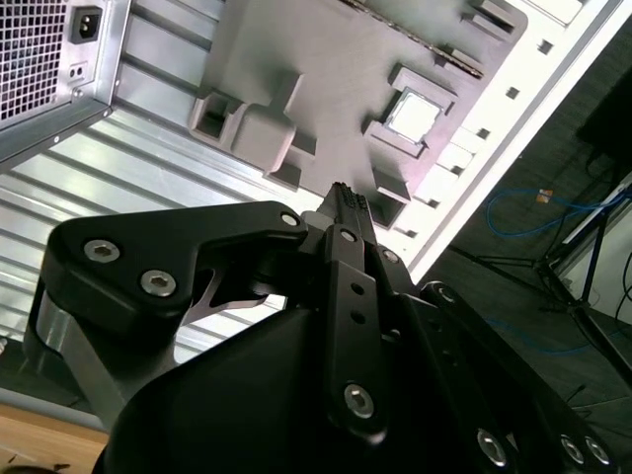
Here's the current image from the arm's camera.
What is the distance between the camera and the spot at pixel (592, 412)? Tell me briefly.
The camera sees the spot at pixel (592, 412) at a depth of 190.7 cm.
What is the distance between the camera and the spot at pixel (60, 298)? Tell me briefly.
The camera sees the spot at pixel (60, 298) at a depth of 7.3 cm.
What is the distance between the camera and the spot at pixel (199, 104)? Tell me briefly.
The camera sees the spot at pixel (199, 104) at a depth of 30.4 cm.
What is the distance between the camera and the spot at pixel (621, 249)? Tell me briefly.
The camera sees the spot at pixel (621, 249) at a depth of 124.5 cm.
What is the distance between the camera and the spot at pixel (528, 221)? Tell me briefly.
The camera sees the spot at pixel (528, 221) at a depth of 135.8 cm.
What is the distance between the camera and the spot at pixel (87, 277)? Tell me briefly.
The camera sees the spot at pixel (87, 277) at a depth of 6.9 cm.
